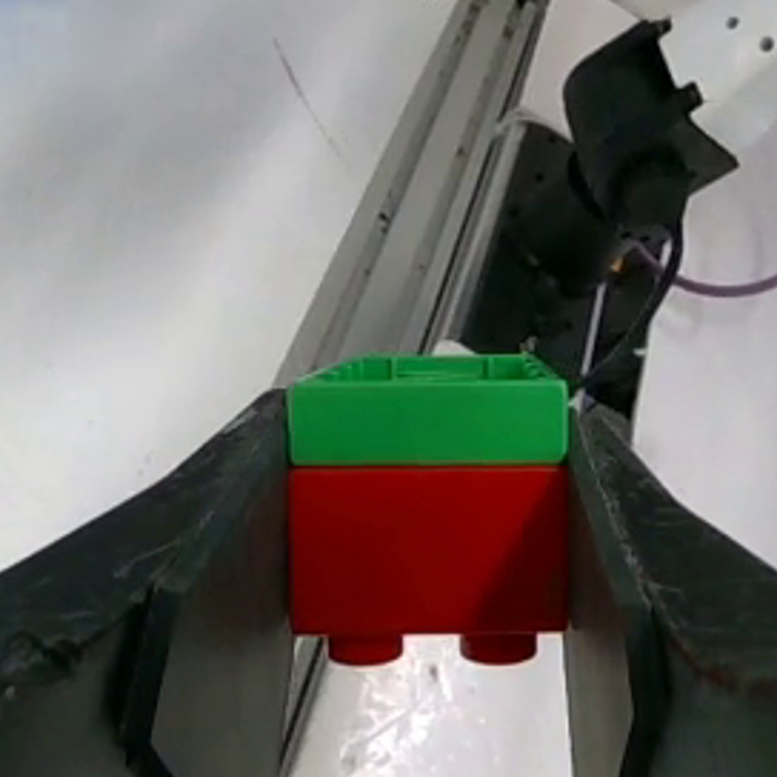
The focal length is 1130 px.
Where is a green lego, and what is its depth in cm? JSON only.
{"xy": [378, 409], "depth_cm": 12.8}
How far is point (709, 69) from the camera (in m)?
0.520
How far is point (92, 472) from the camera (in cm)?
44.5
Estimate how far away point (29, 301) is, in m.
0.470
